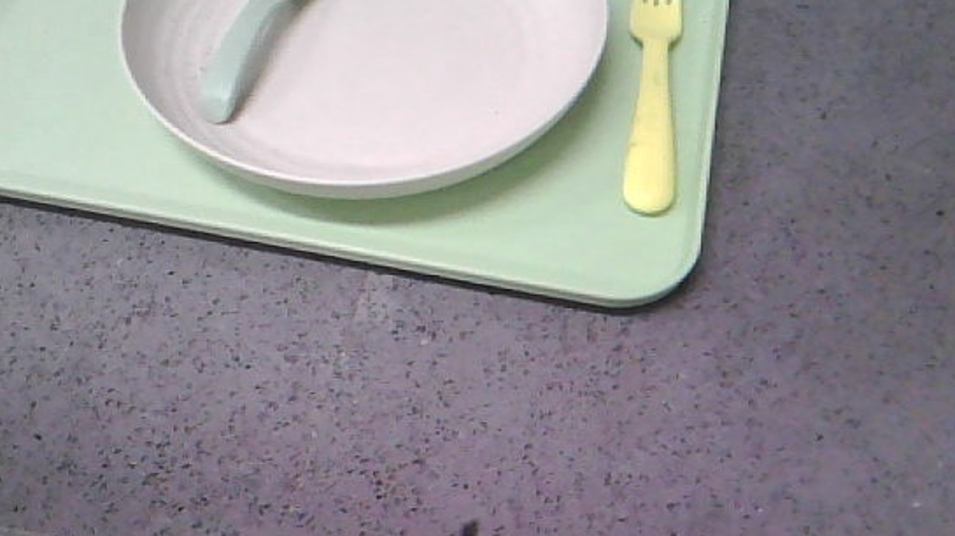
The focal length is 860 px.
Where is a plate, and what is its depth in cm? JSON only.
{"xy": [400, 86], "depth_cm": 41.0}
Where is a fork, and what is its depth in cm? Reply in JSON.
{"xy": [657, 37], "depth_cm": 42.2}
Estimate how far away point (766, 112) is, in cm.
40.2
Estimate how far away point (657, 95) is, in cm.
40.0
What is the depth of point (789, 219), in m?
0.371
